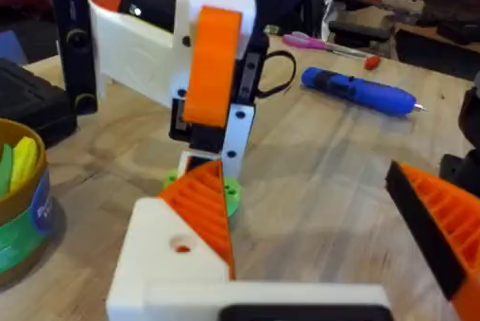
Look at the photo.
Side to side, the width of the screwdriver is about 46 millimetres.
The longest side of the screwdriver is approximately 226 millimetres.
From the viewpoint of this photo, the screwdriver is 615 millimetres away.
